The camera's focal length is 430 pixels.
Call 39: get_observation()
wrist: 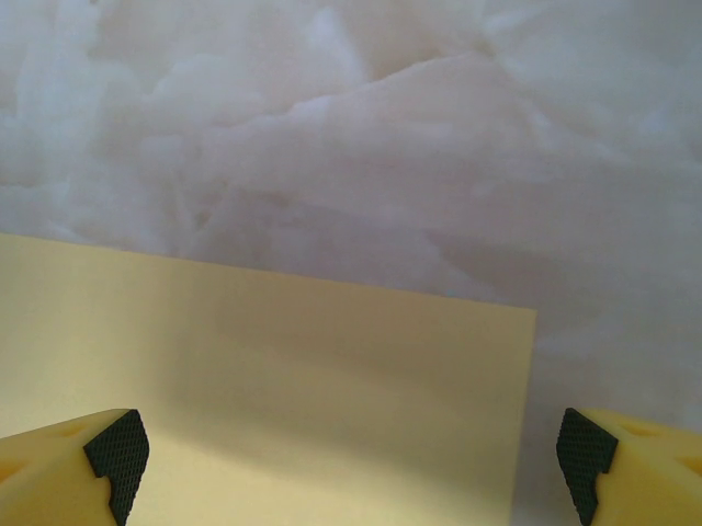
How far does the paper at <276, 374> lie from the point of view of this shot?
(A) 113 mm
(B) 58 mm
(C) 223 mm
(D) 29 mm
(A) 113 mm
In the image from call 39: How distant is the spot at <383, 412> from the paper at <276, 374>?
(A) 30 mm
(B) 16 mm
(A) 30 mm
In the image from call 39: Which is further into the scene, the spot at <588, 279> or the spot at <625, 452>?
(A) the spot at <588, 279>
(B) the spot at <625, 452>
(A) the spot at <588, 279>
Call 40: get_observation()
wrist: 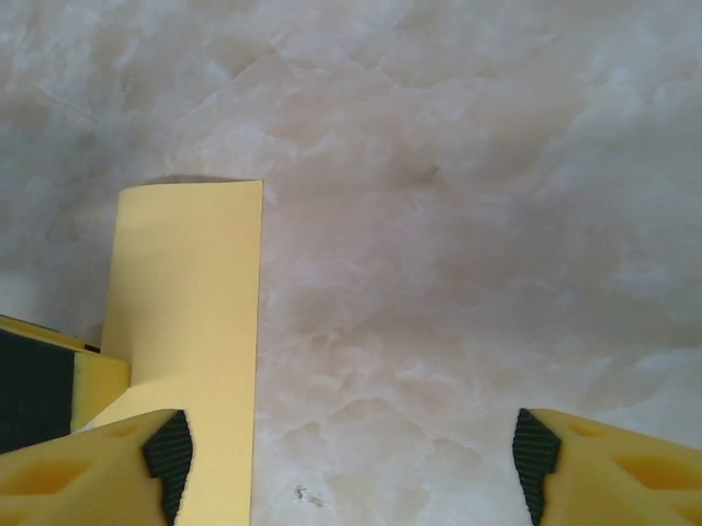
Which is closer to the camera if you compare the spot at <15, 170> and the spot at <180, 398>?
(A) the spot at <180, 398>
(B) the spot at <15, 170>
(A) the spot at <180, 398>
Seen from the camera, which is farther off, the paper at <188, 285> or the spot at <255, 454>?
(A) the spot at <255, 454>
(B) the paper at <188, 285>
(B) the paper at <188, 285>
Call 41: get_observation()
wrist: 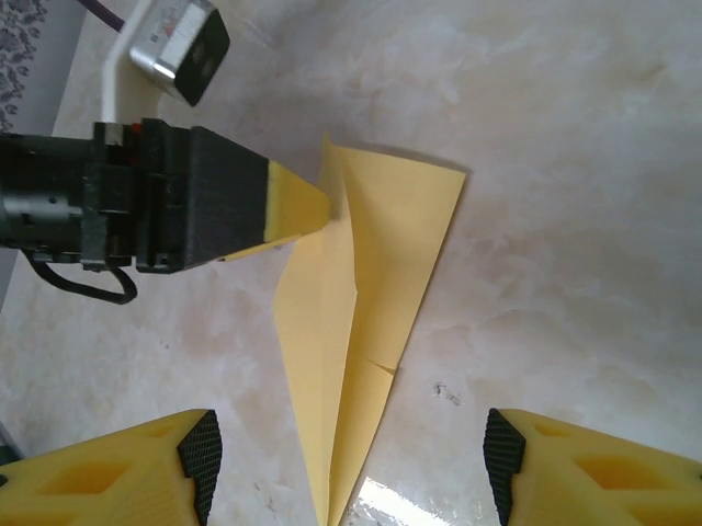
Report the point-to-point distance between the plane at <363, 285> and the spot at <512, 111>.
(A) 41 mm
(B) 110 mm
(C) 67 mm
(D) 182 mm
(B) 110 mm
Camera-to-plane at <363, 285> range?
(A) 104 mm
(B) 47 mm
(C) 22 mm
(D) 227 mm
(D) 227 mm
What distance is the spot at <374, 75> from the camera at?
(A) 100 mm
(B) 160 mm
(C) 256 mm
(C) 256 mm
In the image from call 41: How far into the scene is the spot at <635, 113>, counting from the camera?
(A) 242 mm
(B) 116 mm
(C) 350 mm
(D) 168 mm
(D) 168 mm
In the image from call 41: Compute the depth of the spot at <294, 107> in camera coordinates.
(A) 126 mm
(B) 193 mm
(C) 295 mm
(C) 295 mm
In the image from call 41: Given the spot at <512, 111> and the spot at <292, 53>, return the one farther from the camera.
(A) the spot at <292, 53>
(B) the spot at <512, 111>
(A) the spot at <292, 53>
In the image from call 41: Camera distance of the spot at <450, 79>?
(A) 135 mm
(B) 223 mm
(B) 223 mm
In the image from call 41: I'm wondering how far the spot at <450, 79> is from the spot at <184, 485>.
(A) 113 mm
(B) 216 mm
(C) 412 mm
(B) 216 mm
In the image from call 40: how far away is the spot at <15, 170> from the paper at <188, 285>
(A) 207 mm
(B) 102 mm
(A) 207 mm
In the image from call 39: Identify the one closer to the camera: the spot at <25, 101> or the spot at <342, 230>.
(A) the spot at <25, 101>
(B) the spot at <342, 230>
(B) the spot at <342, 230>
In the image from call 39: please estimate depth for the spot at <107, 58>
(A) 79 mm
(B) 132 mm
(B) 132 mm
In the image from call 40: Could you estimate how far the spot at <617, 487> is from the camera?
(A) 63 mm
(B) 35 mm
(A) 63 mm
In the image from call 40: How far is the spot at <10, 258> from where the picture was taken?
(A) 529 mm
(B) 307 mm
(B) 307 mm
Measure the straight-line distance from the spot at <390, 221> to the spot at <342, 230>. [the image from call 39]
12 mm
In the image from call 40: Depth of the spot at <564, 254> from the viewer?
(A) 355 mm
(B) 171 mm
(B) 171 mm
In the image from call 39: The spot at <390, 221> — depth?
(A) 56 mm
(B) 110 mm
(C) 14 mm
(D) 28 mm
(B) 110 mm
